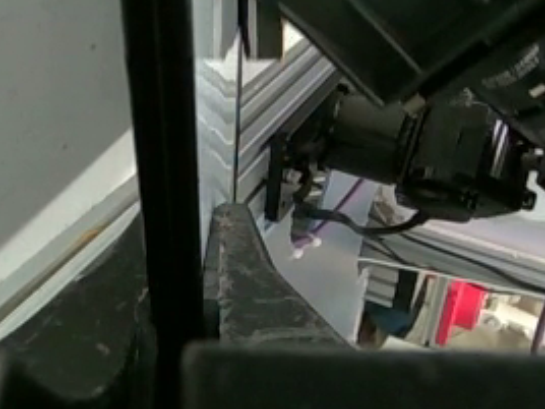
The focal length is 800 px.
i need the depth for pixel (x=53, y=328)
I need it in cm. 9cm.
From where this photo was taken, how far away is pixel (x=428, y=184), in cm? 55cm.
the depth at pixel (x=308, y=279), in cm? 73cm.
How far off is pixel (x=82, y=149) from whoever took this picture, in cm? 30cm.
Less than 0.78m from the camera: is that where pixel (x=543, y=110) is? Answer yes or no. Yes.
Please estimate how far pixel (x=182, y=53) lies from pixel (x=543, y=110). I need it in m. 0.35m.
